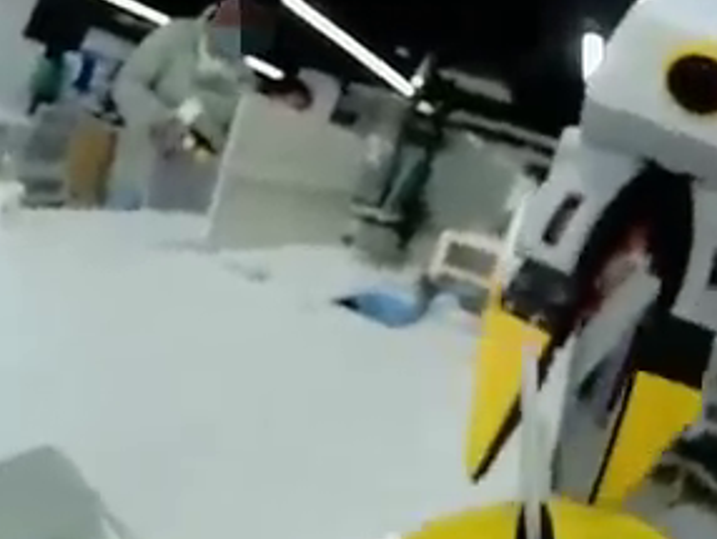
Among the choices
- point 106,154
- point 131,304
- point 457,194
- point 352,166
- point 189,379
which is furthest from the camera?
point 457,194

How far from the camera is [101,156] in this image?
10.796ft

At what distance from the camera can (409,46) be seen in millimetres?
5368

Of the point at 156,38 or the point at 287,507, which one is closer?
the point at 287,507

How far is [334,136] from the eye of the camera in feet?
5.134

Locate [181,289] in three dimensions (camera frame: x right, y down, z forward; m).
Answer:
(-0.324, 0.034, 0.930)

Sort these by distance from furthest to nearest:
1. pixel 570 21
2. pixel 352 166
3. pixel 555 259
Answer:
pixel 570 21, pixel 352 166, pixel 555 259

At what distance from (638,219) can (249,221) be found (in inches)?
48.10

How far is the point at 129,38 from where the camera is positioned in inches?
184.45

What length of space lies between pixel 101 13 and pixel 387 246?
4314mm

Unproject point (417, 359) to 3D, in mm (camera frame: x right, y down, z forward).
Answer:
(99, 155, 910)

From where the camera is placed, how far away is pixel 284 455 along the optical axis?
51.2 cm

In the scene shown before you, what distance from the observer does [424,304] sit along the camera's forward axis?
123.1cm

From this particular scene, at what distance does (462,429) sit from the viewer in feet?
2.196

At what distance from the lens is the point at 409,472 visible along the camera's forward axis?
1.751ft

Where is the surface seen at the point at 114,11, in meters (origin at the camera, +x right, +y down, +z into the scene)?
(-2.627, -2.442, 4.478)

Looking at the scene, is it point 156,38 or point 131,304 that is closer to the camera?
point 131,304

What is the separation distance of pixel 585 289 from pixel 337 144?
1495 millimetres

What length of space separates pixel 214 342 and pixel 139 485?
0.354 metres

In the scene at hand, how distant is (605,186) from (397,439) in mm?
490

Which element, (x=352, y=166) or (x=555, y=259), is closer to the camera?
(x=555, y=259)

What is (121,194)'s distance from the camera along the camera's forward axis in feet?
4.977

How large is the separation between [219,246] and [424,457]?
0.829 metres
